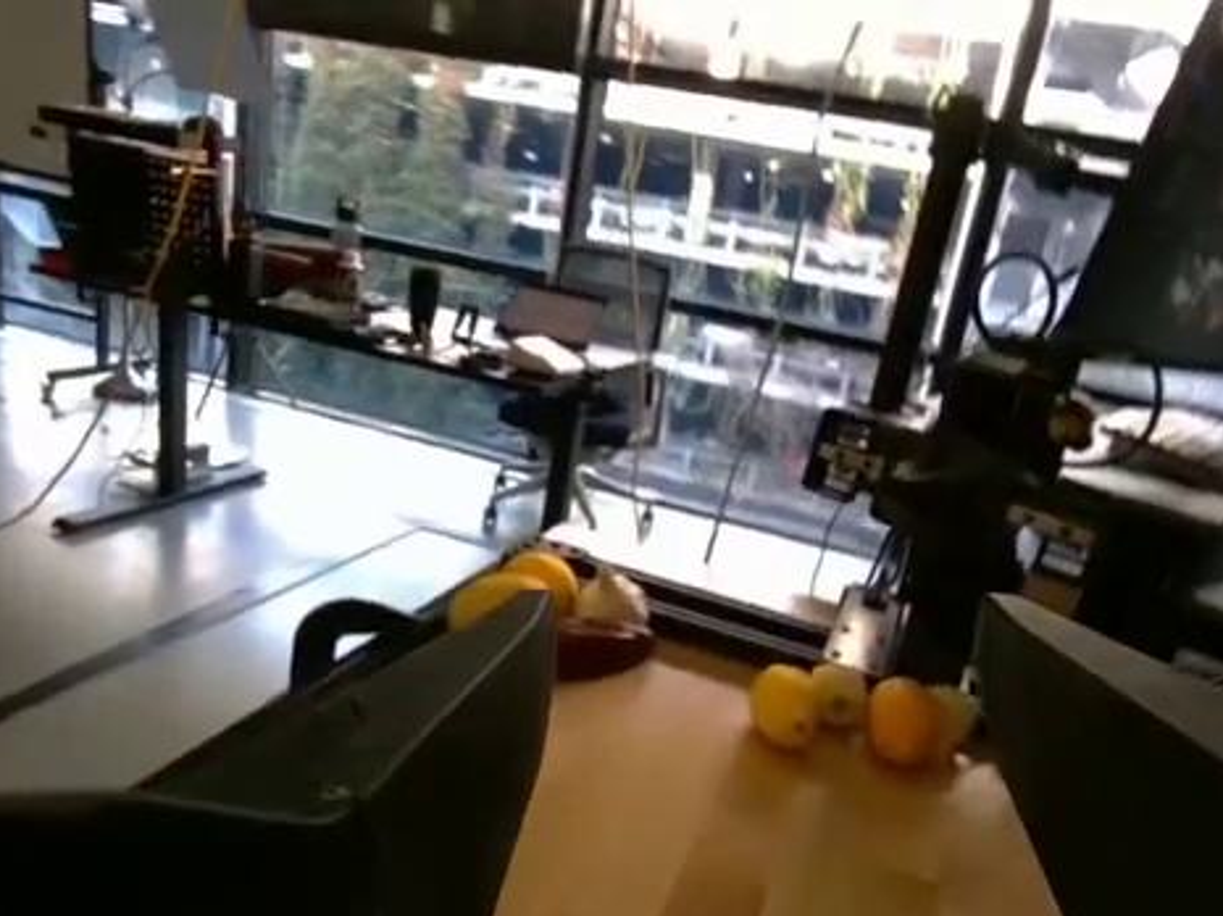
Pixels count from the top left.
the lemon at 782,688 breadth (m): 0.04
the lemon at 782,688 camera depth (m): 0.59
